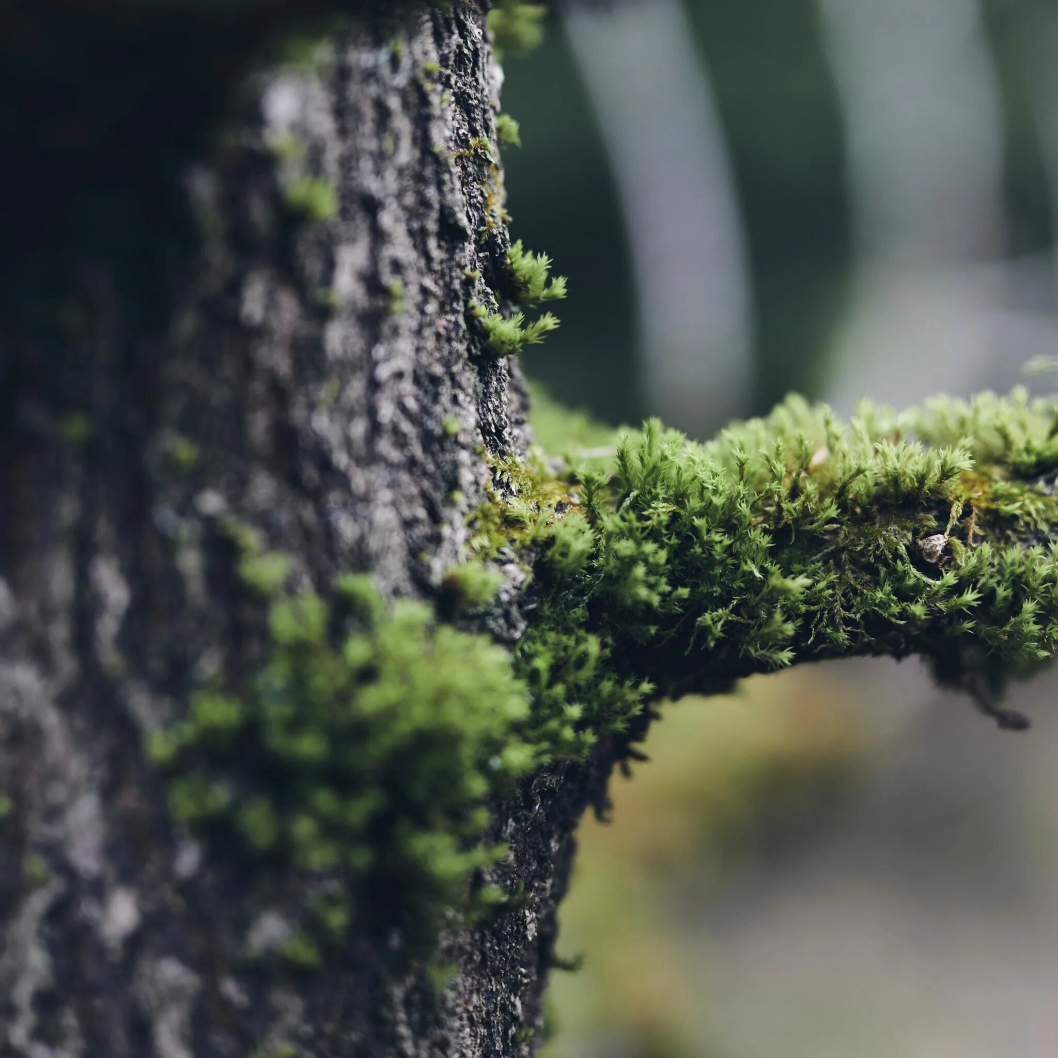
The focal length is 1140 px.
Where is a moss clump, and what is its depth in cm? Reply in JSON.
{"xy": [359, 761], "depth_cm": 13.6}
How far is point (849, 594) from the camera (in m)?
0.177
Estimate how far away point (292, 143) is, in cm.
13.2
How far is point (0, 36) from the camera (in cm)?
12.4
